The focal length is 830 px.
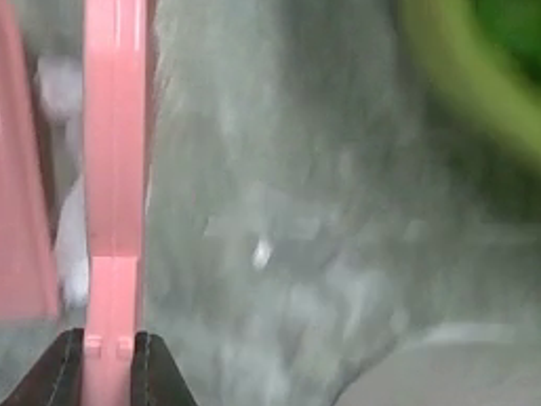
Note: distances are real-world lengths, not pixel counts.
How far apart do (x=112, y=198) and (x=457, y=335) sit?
0.212 meters

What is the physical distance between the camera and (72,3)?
27.6 centimetres

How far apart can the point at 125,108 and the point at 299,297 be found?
182mm

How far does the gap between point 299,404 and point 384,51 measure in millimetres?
129

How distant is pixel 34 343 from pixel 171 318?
0.156ft

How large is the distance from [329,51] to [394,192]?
55 millimetres

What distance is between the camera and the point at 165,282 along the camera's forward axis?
0.927 feet

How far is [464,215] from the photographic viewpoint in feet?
1.026

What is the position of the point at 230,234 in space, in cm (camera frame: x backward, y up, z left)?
(-28.9, -1.1, 1.4)

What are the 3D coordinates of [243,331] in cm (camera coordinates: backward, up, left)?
(-29.0, -4.5, 1.0)

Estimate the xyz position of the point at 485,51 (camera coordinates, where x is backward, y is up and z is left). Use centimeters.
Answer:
(-22.6, 3.9, -5.4)

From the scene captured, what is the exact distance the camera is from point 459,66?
0.233 m

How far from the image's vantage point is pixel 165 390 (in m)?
0.109

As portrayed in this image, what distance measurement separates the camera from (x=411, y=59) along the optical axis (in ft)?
1.011

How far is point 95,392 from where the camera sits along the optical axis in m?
0.113

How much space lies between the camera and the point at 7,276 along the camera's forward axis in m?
0.267

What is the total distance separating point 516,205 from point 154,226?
133 mm

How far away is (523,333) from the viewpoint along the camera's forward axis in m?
0.319
